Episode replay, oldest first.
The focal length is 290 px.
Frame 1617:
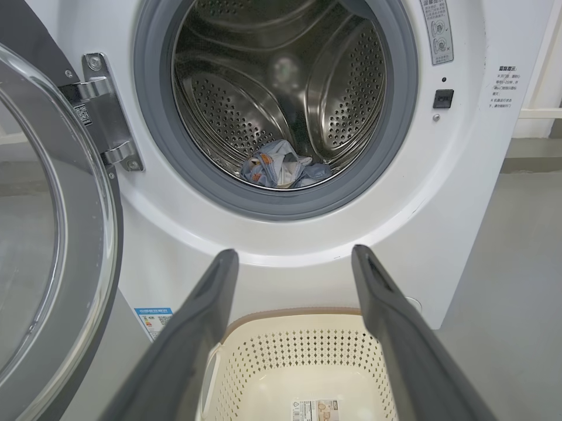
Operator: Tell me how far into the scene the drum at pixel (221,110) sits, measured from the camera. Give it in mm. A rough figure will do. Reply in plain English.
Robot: Roughly 650 mm from the viewpoint.
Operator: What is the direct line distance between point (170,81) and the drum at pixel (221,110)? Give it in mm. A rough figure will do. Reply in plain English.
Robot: Approximately 327 mm.
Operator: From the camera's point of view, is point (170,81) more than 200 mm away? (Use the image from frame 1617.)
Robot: yes
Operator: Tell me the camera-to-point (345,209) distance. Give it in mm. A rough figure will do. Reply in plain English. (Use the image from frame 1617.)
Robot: Looks like 391 mm.
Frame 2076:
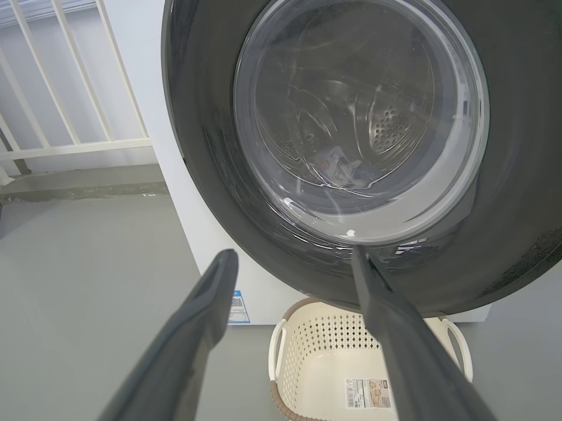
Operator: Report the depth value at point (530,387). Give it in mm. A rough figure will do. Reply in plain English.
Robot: I'd estimate 428 mm.
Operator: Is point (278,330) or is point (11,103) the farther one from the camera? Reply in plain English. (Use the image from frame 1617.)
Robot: Point (278,330) is the farther one.
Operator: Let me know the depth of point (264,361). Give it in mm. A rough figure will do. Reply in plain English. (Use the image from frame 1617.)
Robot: I'd say 492 mm.
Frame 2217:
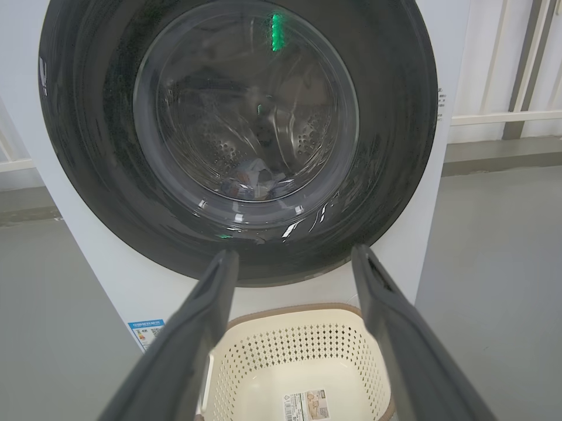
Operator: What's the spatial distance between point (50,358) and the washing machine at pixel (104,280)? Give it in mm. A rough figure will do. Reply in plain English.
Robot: Just about 322 mm.
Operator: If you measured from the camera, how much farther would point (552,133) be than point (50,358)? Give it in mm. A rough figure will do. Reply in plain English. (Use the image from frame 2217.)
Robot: About 669 mm.
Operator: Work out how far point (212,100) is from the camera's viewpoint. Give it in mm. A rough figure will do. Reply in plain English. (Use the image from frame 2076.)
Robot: Roughly 371 mm from the viewpoint.
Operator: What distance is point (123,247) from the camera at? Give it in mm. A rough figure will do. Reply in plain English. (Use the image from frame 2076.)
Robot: I'd say 969 mm.
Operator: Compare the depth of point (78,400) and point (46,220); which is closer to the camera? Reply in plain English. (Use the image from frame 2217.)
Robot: Closer: point (78,400)
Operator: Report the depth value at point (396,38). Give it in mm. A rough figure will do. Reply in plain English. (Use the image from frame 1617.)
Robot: 275 mm, roughly.
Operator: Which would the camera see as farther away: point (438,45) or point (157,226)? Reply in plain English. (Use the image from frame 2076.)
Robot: Point (157,226), by depth.
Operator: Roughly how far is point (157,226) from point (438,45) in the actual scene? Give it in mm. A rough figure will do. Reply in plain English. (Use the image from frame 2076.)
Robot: Around 990 mm.
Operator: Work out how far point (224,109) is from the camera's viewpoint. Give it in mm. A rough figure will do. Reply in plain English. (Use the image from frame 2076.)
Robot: The depth is 383 mm.
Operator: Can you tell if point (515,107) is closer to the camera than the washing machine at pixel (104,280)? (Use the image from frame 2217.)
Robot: no
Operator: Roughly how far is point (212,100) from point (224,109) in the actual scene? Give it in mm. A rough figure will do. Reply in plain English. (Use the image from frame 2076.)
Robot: Somewhere around 19 mm.
